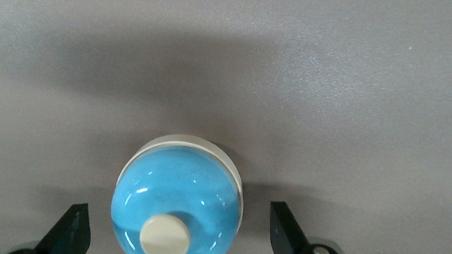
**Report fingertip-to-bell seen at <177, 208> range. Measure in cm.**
Around 4.6 cm, I'd say.

